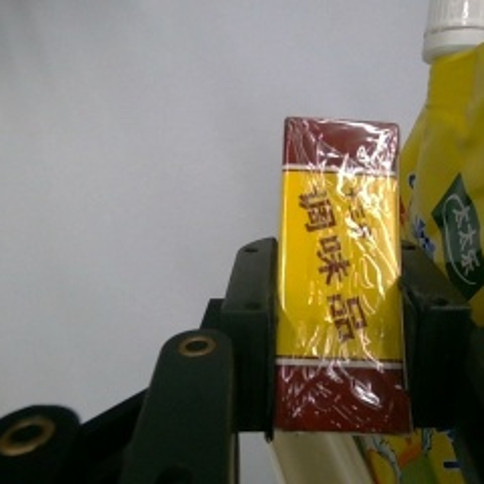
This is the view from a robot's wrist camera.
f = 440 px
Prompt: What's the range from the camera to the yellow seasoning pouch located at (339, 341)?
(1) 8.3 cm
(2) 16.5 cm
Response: (1)

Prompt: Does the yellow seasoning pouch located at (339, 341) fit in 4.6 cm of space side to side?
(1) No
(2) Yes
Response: (2)

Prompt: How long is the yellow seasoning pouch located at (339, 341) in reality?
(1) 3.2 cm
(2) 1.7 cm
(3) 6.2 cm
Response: (3)

